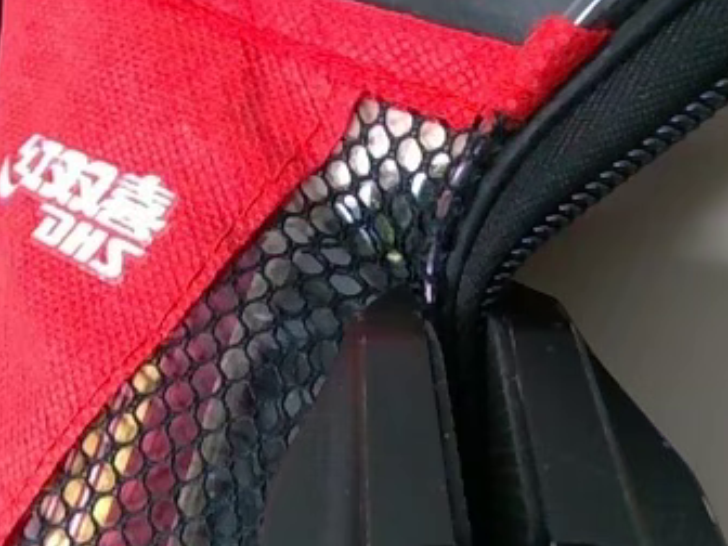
[request] Compute the depth of the surface at [510, 438] in camera coordinates. No need to be exact. Tell me briefly.
[reply] The camera is separated from the surface at [510, 438] by 0.07 meters.
[request] What distance is there between the surface at [690, 48] and the surface at [144, 131]? No need to be exact. Tell me briefly.
[reply] The estimated distance from the surface at [144, 131] to the surface at [690, 48] is 0.07 meters.
[request] What's the camera depth reading for the surface at [237, 226]? No need to be exact. Tell me briefly.
[reply] Seen from the camera, the surface at [237, 226] lies at a depth of 0.11 meters.
